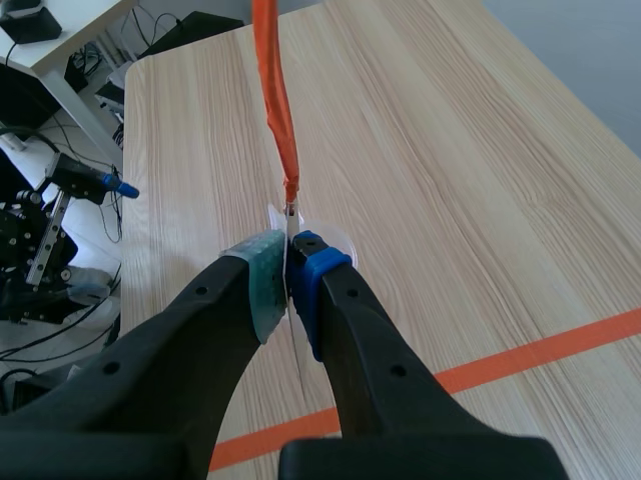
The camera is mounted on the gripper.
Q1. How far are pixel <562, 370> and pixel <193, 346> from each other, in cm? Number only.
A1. 35.3

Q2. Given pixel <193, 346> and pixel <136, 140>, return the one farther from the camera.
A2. pixel <136, 140>

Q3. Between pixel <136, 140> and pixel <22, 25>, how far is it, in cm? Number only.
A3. 41.9

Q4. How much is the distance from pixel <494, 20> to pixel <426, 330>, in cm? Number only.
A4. 51.8

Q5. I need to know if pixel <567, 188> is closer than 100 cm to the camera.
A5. Yes

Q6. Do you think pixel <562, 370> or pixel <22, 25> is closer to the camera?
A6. pixel <562, 370>

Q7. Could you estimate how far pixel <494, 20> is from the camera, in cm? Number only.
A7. 60.7

